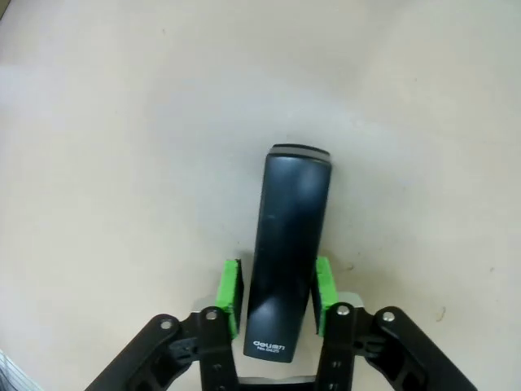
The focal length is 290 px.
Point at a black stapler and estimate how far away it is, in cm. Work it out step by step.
Position in the image: (289, 212)
Edges: (255, 248), (316, 257)
Span in pixels = √((316 - 255)² + (257 - 248)²) = 62 px
True span ≈ 2.6 cm
Depth = focal length × true span / span in pixels = 290 × 2.6 / 62 = 12.2 cm
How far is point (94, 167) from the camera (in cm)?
18.6
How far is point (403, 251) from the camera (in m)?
0.161
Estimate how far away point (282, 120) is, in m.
0.166
